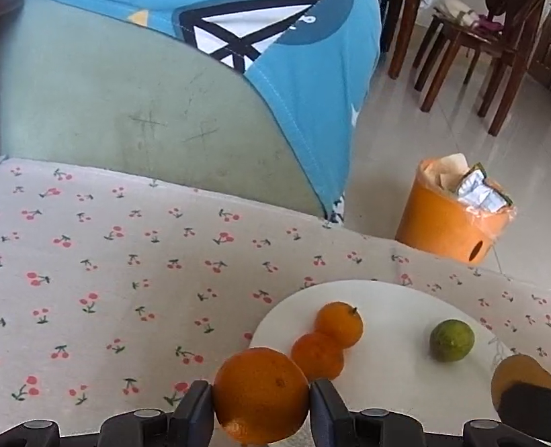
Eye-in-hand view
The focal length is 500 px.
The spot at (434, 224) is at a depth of eighty-three centimetres.
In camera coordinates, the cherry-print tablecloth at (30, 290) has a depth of thirty centimetres.
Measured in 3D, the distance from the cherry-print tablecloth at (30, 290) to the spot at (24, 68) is twenty-two centimetres.
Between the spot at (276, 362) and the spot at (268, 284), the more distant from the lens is the spot at (268, 284).
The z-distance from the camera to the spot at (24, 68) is thirty-nine centimetres.
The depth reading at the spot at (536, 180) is one hundred eighty-five centimetres.
